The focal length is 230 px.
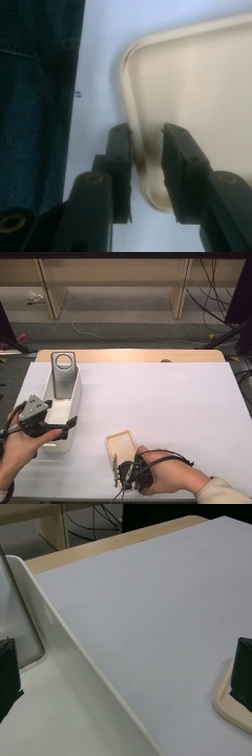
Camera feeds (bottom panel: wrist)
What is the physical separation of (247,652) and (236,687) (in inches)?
0.60

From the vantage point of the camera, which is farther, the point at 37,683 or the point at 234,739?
the point at 37,683

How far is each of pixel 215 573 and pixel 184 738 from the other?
12.03 inches

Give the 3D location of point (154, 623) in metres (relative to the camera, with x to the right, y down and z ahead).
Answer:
(0.038, -0.009, 0.313)

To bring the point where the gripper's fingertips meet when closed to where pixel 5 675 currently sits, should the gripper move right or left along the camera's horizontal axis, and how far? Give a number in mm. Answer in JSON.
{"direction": "left", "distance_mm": 43}

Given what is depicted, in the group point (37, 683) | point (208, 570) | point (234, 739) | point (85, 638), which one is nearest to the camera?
point (234, 739)

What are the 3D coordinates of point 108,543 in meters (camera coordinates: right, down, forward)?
(-0.041, -0.202, 0.529)

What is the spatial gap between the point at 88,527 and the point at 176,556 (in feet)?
6.235

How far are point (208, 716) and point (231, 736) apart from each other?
0.024 meters

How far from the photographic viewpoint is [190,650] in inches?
11.13

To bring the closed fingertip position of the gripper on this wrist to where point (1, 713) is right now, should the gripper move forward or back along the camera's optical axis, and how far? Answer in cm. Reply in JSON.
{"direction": "back", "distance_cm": 3.7}

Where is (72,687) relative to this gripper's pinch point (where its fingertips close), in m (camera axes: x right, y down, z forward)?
(-0.053, 0.050, 0.110)

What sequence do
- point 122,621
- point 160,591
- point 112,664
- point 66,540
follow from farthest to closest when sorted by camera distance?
point 66,540
point 160,591
point 122,621
point 112,664

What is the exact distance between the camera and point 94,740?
197 mm

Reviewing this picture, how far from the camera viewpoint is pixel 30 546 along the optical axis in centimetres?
190.7

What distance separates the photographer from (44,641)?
0.833ft

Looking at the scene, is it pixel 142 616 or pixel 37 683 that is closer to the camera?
pixel 37 683

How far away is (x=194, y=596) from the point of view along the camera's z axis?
0.362 metres

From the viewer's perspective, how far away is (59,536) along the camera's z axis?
1.716 m

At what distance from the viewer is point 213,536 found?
1.725ft

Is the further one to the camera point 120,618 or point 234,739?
point 120,618

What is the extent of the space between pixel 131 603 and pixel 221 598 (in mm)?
140

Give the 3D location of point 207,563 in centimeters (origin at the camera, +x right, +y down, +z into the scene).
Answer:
(15.1, -12.5, 44.1)

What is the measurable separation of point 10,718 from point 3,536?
2291 mm

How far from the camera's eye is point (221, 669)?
0.266 m

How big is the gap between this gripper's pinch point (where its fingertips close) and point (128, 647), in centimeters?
16.6

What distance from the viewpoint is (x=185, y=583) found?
38.8cm
